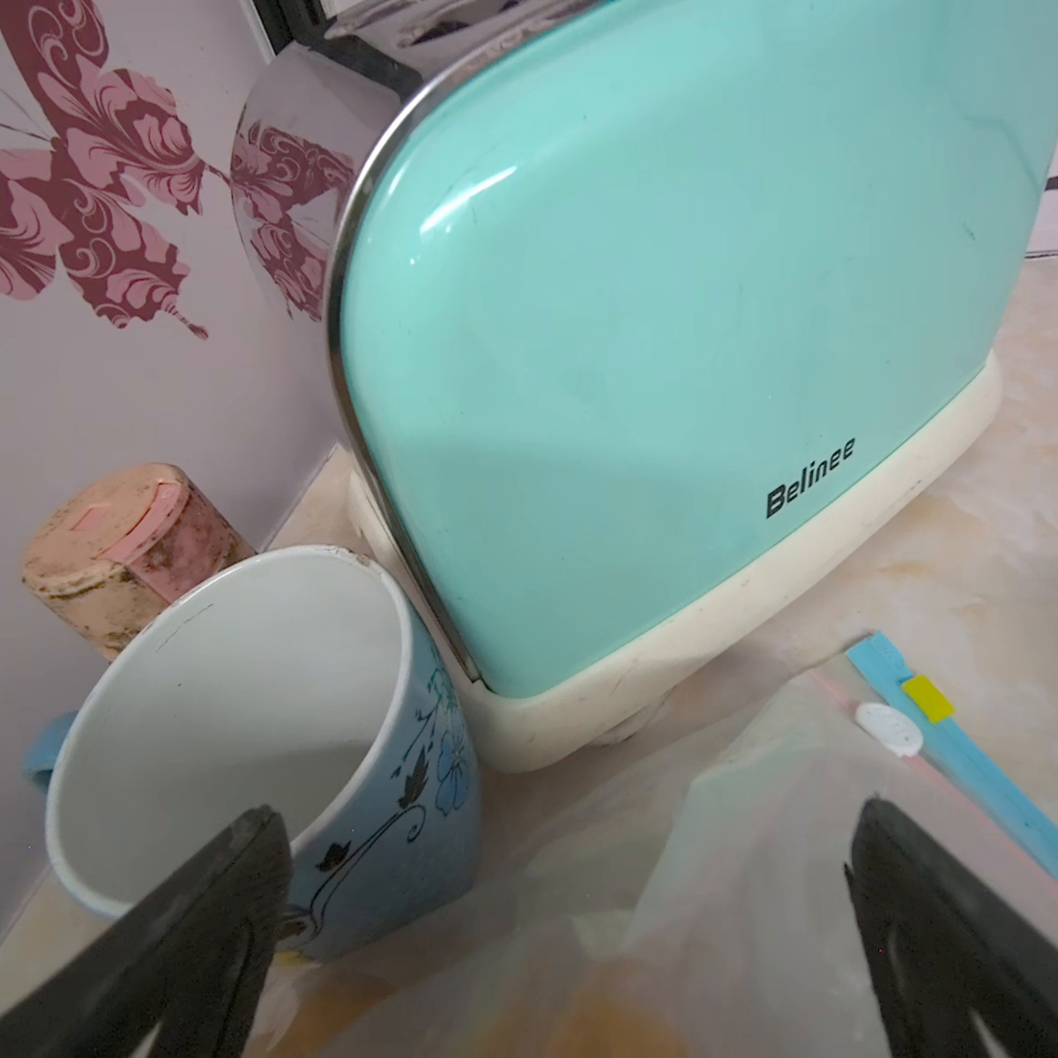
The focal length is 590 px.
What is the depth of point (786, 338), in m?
0.157
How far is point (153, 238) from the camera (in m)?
0.308
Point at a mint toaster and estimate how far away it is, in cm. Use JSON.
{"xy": [668, 367], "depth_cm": 14.1}
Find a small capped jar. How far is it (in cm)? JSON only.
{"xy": [128, 550], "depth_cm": 15.5}
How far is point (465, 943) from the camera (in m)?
0.175
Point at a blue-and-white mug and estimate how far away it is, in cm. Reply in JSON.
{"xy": [256, 733], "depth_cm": 15.6}
